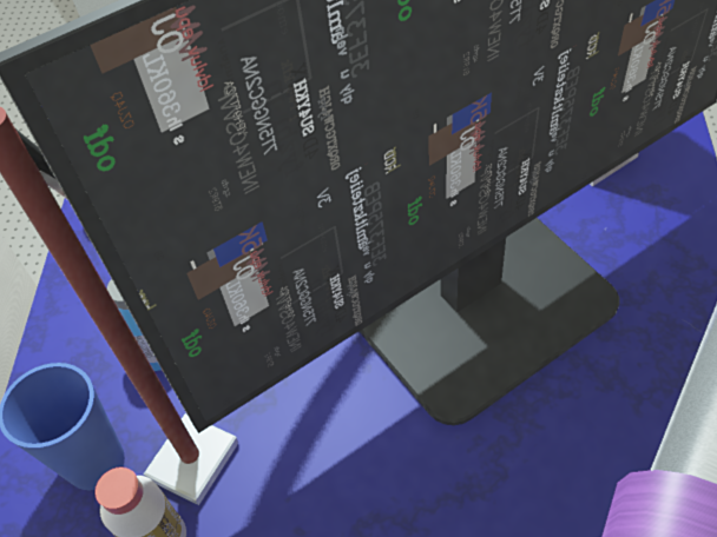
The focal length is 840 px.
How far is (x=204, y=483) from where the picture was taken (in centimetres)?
69.8

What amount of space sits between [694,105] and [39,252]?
171.4 centimetres

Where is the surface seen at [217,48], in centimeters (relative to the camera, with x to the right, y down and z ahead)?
(-6.7, -10.6, 40.7)

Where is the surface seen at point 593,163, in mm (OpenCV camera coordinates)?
(205, -92, 722)

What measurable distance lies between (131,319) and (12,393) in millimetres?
111

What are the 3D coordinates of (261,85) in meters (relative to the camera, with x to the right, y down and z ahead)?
(-0.050, -0.095, 0.438)

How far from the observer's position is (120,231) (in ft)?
1.472

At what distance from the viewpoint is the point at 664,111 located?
0.738 metres

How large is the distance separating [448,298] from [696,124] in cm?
37.1

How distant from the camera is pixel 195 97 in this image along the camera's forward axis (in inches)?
16.47

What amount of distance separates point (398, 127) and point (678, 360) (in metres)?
0.382

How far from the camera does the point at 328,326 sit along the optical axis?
639mm

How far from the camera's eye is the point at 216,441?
2.359 feet

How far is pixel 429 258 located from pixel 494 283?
147 mm

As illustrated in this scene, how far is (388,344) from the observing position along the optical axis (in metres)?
0.767

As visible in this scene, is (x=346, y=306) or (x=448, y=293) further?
(x=448, y=293)

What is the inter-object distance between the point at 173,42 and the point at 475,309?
46.0cm

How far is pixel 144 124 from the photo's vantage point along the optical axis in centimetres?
41.1

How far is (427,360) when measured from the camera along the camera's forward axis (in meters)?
0.754
